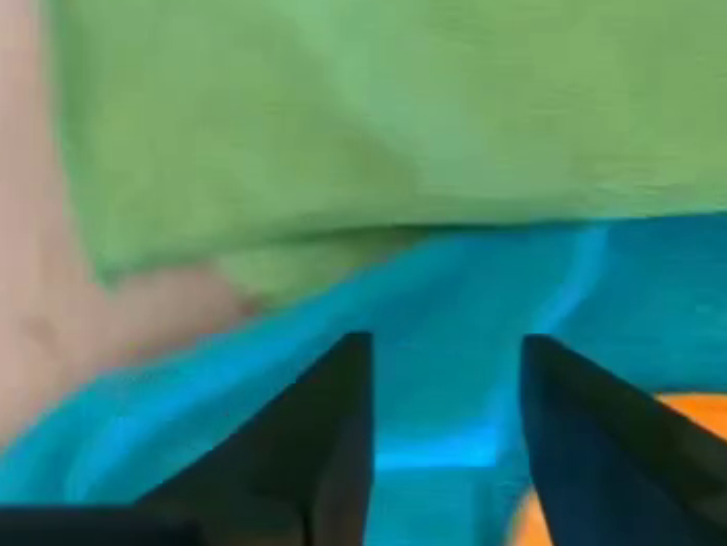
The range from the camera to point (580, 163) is 6.0 in.
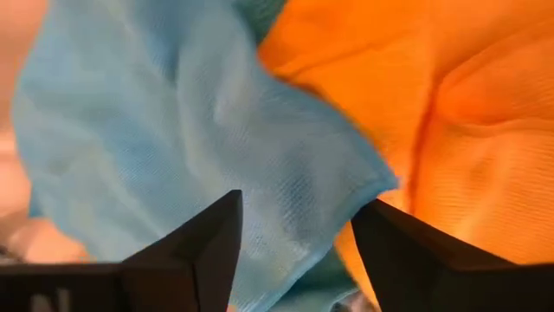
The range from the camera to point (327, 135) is 4.6 in.
